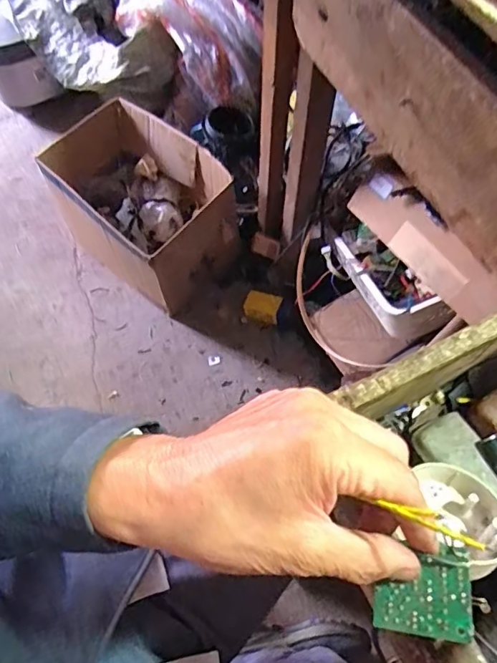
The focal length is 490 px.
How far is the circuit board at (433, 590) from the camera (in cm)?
23.7
